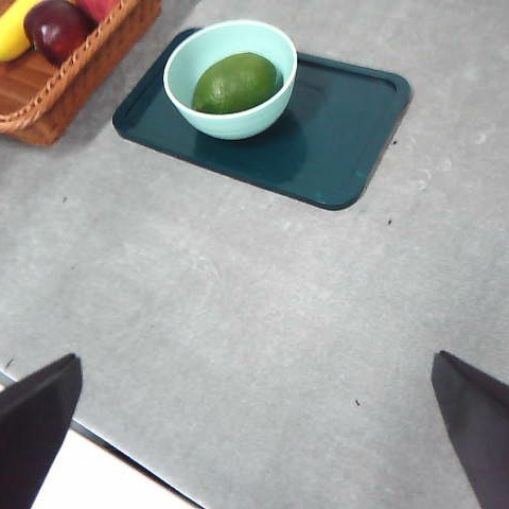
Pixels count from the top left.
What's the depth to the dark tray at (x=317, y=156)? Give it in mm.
~440 mm
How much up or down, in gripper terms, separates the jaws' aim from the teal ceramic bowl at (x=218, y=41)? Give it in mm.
up 94 mm
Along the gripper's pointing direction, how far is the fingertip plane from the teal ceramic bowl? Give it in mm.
~399 mm
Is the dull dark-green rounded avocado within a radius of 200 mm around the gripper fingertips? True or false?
false
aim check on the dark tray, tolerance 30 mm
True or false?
false
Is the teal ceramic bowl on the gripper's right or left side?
left
